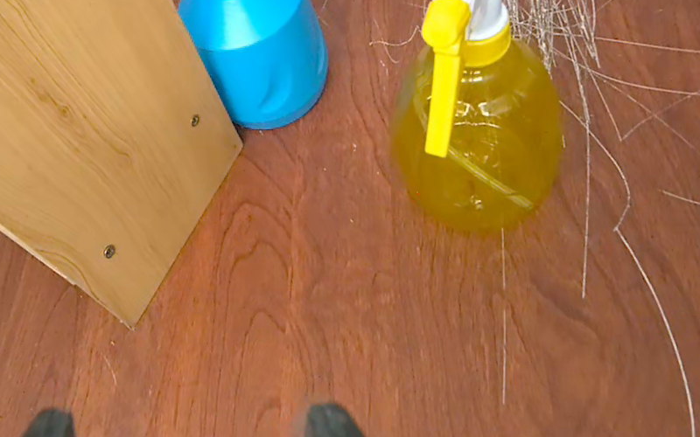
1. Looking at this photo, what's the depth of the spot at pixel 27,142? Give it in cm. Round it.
25 centimeters
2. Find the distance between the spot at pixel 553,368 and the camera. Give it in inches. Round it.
15 inches
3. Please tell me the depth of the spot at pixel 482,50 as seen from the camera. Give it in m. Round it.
0.29 meters
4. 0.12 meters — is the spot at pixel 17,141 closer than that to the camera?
no
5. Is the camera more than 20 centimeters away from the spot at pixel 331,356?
yes
